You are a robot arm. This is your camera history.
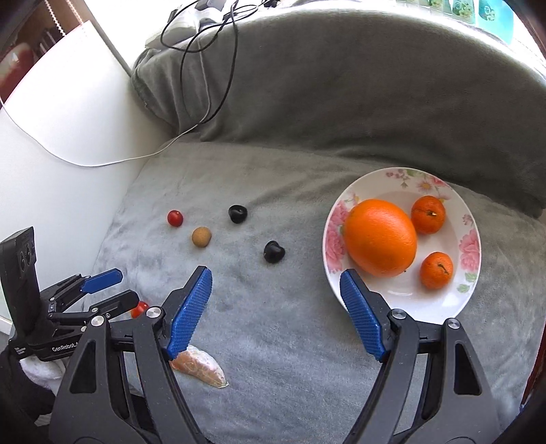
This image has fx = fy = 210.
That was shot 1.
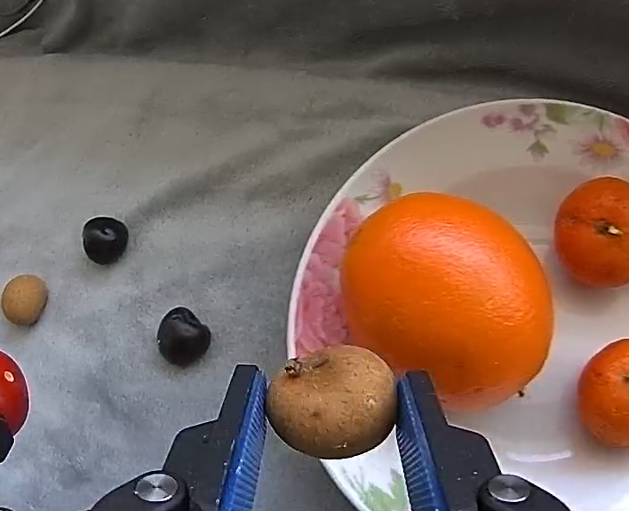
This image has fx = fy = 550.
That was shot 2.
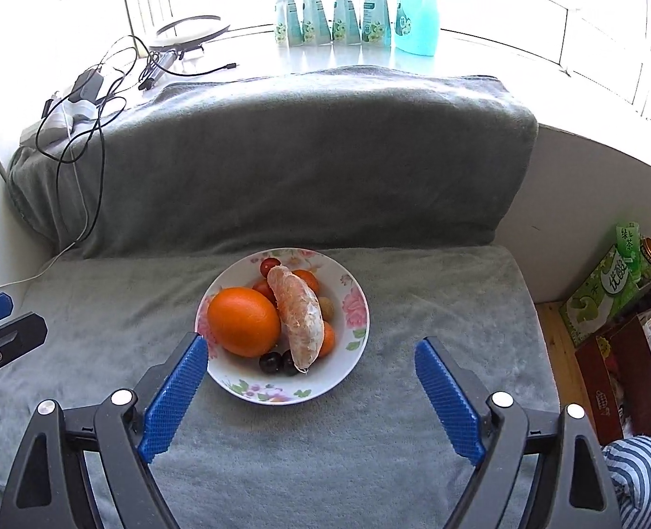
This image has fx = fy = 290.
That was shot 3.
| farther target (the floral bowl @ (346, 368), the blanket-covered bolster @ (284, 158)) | the blanket-covered bolster |
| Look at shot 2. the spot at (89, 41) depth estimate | 38.0 centimeters |
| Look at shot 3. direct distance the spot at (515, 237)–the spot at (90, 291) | 68.7 centimeters |
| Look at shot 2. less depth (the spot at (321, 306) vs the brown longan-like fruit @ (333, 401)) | the brown longan-like fruit @ (333, 401) |
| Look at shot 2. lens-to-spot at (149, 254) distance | 26.4 centimeters |
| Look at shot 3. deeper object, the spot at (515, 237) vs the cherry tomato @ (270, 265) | the spot at (515, 237) |
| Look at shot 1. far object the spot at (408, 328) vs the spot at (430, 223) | the spot at (430, 223) |
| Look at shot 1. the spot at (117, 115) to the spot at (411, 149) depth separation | 9.6 centimeters |
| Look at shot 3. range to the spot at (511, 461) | 4.8 centimeters |
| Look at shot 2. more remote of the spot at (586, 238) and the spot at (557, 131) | the spot at (557, 131) |
